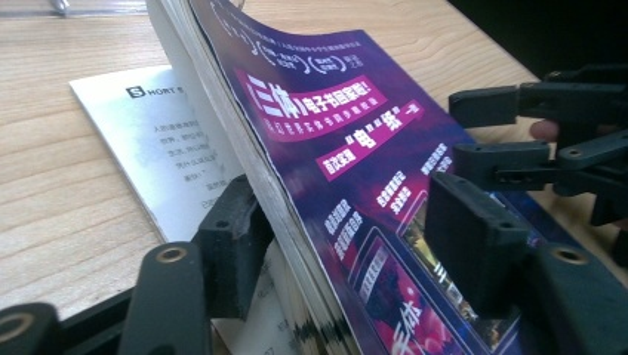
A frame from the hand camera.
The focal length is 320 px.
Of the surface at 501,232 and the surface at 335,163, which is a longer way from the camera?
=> the surface at 335,163
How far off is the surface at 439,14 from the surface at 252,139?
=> 33.8 cm
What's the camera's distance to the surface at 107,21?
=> 15.6 cm
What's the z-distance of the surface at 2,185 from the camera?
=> 10.1 cm
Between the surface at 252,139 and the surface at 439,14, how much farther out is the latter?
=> 25.5 cm
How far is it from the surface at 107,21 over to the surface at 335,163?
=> 13.2 cm
